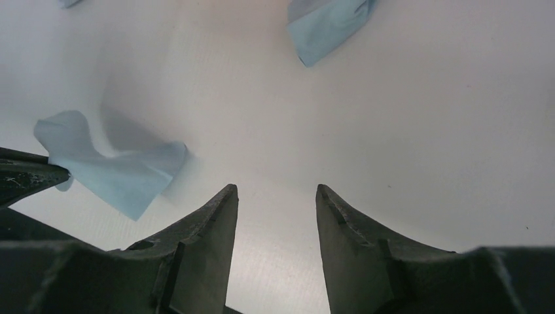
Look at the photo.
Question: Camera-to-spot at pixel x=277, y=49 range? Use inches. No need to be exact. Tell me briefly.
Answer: About 10 inches.

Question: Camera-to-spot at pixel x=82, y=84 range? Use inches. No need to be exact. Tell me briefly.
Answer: About 12 inches.

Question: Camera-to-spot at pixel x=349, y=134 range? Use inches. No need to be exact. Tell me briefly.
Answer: About 9 inches.

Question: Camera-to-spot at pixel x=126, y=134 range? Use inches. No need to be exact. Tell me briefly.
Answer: About 11 inches.

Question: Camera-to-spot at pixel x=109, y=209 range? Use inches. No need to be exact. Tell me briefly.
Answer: About 11 inches.

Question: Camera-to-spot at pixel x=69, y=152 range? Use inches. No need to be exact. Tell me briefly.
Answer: About 8 inches.

